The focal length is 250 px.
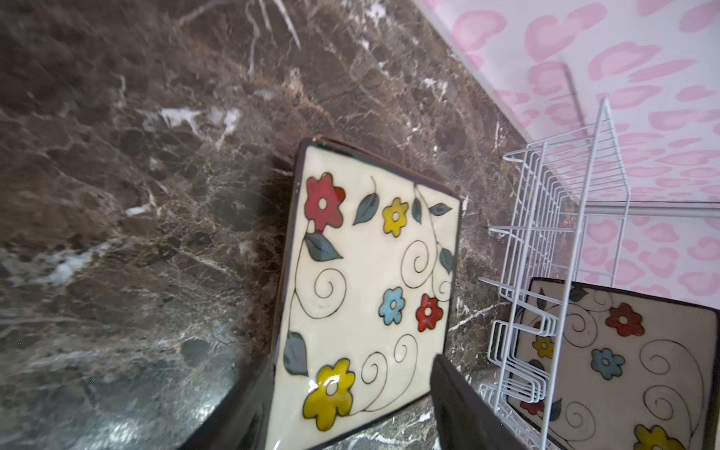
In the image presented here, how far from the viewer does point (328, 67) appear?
0.676 ft

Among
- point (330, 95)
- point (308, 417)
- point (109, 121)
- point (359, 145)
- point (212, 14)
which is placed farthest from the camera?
point (359, 145)

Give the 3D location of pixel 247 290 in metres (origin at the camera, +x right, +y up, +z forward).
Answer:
(-0.073, -0.044, 0.179)

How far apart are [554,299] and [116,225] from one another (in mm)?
535

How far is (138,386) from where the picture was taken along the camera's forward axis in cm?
14.7

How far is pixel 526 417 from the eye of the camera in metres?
0.396

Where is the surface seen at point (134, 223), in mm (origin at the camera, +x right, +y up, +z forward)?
(-120, 0, 140)

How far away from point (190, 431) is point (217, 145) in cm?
17.6

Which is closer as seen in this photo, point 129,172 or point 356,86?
point 129,172

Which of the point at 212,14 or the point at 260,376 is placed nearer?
the point at 260,376

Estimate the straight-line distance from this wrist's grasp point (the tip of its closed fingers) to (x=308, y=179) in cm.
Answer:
11.2

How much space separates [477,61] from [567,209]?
20.92 inches

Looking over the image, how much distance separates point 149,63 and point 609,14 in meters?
0.431

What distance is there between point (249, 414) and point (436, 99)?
1.047 ft

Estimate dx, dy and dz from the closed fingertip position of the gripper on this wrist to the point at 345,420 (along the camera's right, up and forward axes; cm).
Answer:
(-0.3, -9.8, 11.1)

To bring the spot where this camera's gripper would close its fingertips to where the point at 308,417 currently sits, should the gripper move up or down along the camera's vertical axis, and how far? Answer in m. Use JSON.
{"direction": "down", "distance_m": 0.082}

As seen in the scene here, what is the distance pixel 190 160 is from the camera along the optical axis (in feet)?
0.506

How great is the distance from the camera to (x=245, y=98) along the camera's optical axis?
170 millimetres

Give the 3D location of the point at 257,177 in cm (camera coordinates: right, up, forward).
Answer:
(-6.5, 3.1, 17.8)

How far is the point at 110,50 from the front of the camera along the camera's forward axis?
0.425ft

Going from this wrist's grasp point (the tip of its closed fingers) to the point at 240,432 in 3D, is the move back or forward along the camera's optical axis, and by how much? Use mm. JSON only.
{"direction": "back", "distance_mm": 27}

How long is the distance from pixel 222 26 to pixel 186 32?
0.86 inches

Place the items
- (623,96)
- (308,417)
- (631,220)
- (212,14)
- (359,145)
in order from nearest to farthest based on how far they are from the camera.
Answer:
(212,14) → (308,417) → (359,145) → (623,96) → (631,220)

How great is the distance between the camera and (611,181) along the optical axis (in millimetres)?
636

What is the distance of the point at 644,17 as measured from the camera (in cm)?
26.8

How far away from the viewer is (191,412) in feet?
0.540

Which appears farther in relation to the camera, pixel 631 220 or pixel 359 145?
pixel 631 220
